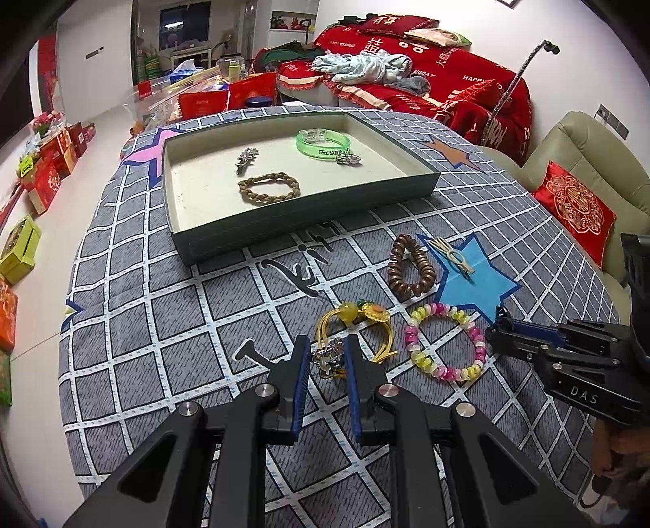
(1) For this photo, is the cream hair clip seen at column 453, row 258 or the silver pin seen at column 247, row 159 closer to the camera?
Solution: the cream hair clip
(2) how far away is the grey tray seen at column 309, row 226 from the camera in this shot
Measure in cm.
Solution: 21.9 cm
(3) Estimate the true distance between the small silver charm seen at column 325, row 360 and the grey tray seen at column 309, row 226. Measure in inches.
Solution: 4.9 in
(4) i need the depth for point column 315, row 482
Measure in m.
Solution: 0.105 m
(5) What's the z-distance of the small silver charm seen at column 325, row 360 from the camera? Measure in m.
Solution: 0.139 m
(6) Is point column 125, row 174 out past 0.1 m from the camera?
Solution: yes
